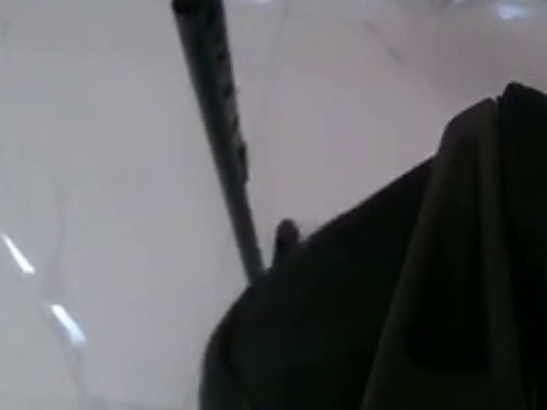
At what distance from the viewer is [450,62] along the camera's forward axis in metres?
1.49

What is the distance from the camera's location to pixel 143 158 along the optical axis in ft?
4.66

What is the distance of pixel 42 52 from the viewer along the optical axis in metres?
1.54

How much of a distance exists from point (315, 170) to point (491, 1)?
0.53 meters

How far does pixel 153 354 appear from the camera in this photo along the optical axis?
1.25m

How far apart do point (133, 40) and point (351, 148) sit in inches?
18.14

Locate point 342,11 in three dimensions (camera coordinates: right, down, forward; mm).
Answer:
(137, -381, 1554)

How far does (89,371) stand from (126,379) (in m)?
0.05

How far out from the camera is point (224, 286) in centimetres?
129.7

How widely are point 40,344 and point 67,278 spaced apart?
0.11 meters

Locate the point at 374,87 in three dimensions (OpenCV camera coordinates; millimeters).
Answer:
(188, -219, 1466)

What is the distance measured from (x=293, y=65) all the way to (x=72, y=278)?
0.53 metres

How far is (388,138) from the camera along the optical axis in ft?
4.63

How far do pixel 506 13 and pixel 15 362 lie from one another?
1.06 metres

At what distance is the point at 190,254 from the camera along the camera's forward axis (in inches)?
52.37

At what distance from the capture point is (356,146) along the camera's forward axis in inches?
55.55

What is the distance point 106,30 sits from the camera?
5.083 ft

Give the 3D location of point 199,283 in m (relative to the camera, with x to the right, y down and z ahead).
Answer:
(-0.106, 0.119, 1.306)
